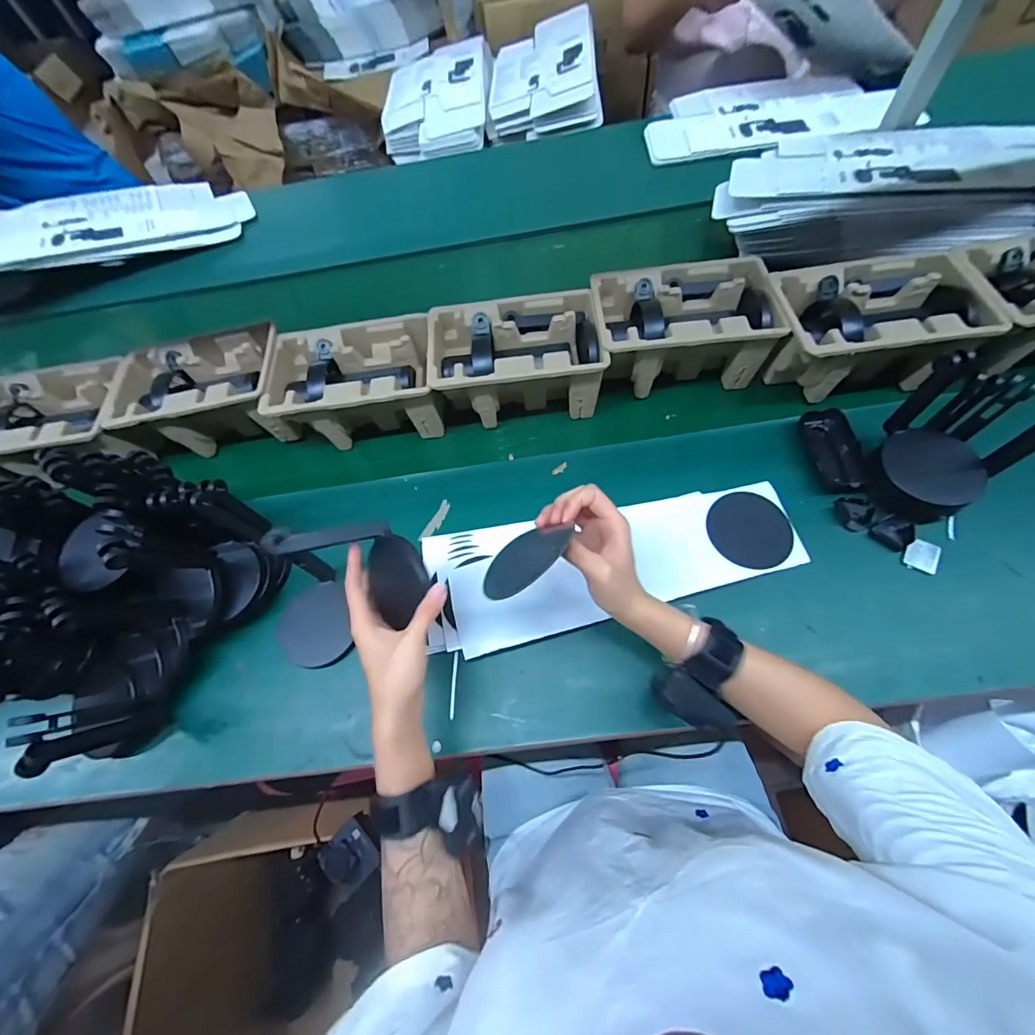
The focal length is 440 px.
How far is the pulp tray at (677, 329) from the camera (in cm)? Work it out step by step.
Edges: (598, 329), (790, 329)
Actual size ~ 26.0 cm
Size in the image = 790 - 598 = 192 px
Depth = focal length * actual size / size in the image = 440 * 26.0 / 192 = 59.6 cm
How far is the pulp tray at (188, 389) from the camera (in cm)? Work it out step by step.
Edges: (101, 414), (266, 378)
Actual size ~ 24.6 cm
Size in the image = sqrt((266 - 101)**2 + (414 - 378)**2) = 169 px
Depth = focal length * actual size / size in the image = 440 * 24.6 / 169 = 64.0 cm
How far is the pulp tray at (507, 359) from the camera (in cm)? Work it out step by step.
Edges: (426, 359), (609, 359)
Actual size ~ 25.3 cm
Size in the image = 609 - 426 = 183 px
Depth = focal length * actual size / size in the image = 440 * 25.3 / 183 = 60.8 cm
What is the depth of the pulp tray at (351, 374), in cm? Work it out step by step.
Edges: (260, 423), (441, 398)
Actual size ~ 25.6 cm
Size in the image = sqrt((441 - 260)**2 + (423 - 398)**2) = 183 px
Depth = focal length * actual size / size in the image = 440 * 25.6 / 183 = 61.6 cm
